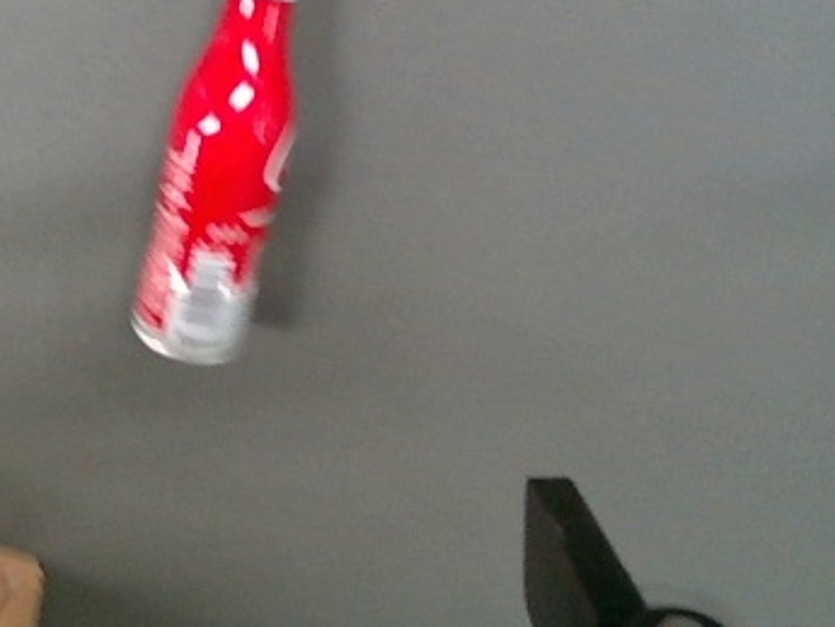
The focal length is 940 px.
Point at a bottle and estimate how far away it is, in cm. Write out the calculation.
Position in the image: (231, 131)
Endpoints: (171, 137), (284, 164)
Apparent size = √((284 − 171)² + (164 − 137)²) = 116 px
Physical size ≈ 4.9 cm
Depth = focal length × physical size ÷ apparent size = 940 × 4.9 ÷ 116 = 39.7 cm
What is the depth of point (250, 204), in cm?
39.0
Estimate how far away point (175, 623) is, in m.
0.504
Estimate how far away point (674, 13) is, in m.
0.398
